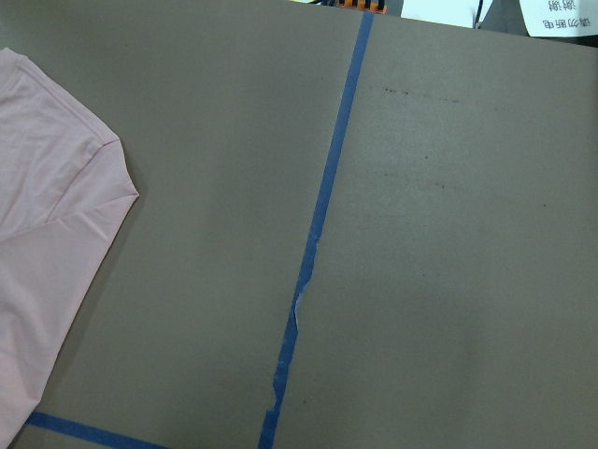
Need depth of the point at (528, 174) from the camera.
[A] 57 cm
[B] 36 cm
Answer: [B] 36 cm
Need depth of the point at (501, 121) from the camera.
[A] 168 cm
[B] 17 cm
[C] 37 cm
[D] 79 cm
Answer: [C] 37 cm
Need depth of the point at (167, 123) from the camera.
[A] 38 cm
[B] 221 cm
[C] 69 cm
[D] 124 cm
Answer: [A] 38 cm
Need depth of the point at (245, 245) from the camera.
[A] 59 cm
[B] 35 cm
Answer: [B] 35 cm
